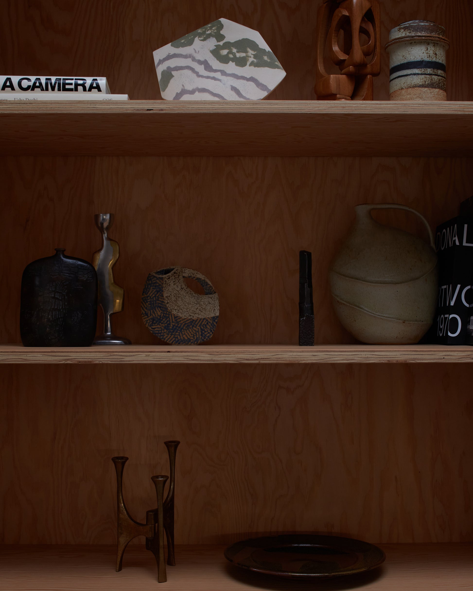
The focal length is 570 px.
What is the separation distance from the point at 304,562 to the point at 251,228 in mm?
743

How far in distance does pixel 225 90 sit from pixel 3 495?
1.04m

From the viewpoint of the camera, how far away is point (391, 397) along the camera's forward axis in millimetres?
1365

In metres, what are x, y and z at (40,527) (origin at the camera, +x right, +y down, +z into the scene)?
(-0.46, 0.54, 1.34)

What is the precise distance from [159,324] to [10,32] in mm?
797

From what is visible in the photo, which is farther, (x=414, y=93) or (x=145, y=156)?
(x=145, y=156)

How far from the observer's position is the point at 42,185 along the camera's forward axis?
1372mm

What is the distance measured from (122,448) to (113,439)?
0.10ft

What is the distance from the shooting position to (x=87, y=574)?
1.16m

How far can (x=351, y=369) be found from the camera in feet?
4.48

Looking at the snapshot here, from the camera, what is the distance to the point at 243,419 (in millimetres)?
1360

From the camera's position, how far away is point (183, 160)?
4.54ft

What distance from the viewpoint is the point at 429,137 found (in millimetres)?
1213

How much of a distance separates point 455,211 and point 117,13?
0.94 metres

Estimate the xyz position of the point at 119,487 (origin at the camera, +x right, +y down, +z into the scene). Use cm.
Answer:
(-25, 40, 120)

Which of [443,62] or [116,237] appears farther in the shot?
[116,237]

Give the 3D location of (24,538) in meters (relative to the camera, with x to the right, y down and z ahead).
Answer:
(-0.49, 0.57, 1.34)

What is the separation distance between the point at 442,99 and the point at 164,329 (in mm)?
738

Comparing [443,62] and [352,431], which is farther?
[352,431]

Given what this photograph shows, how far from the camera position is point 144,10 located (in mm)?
1390

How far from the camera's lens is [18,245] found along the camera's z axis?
1.37 m
